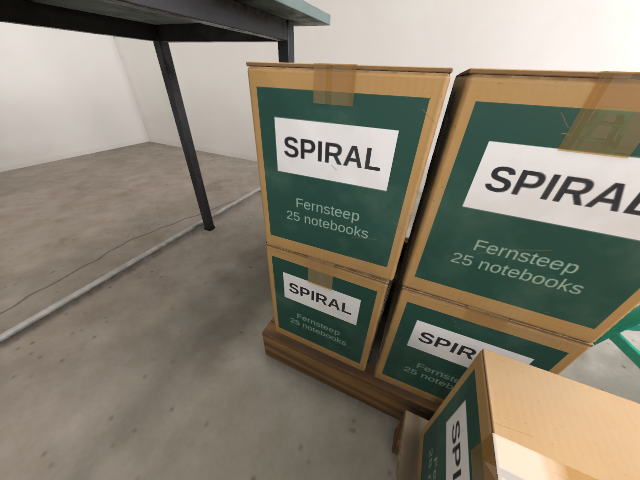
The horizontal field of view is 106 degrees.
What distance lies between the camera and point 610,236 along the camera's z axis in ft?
0.76

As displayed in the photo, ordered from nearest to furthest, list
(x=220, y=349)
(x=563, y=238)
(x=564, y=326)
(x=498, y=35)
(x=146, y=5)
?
(x=563, y=238) < (x=564, y=326) < (x=146, y=5) < (x=220, y=349) < (x=498, y=35)

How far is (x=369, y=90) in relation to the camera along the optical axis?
0.831 ft

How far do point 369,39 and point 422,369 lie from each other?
5.279 feet

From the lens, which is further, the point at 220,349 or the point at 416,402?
the point at 220,349

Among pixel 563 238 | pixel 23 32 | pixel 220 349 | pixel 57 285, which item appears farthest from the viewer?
pixel 23 32

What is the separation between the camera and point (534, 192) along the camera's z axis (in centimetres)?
23.9

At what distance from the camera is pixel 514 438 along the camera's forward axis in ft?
0.70

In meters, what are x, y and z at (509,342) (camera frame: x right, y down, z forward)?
(0.266, 0.144, 0.339)

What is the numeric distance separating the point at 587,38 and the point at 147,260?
2050 millimetres

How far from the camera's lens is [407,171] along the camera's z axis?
28.0 cm

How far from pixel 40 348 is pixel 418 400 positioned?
3.156 ft

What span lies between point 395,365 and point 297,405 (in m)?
0.26

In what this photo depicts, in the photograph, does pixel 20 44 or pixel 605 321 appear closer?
pixel 605 321

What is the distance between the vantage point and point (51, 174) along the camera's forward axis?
1.65 meters

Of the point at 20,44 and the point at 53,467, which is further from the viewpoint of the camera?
the point at 20,44

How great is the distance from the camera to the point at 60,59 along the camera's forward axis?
1.77m

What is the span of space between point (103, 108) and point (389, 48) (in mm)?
2369

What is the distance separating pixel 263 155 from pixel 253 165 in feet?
5.74

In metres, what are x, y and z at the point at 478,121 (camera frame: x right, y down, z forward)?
(0.150, -0.112, 0.228)

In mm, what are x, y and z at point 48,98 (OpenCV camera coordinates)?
(-1995, -1040, 1771)

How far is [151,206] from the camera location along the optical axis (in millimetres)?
1326

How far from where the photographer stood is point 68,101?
1.87 meters
